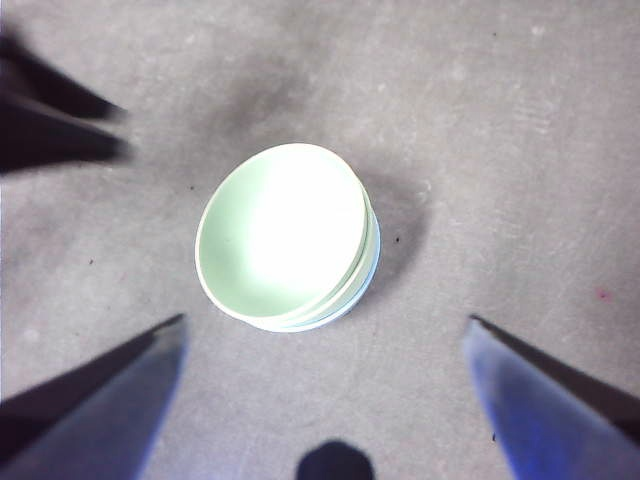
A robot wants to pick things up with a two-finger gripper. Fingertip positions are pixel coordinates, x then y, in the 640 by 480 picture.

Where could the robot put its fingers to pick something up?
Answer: [[348, 226], [383, 231]]

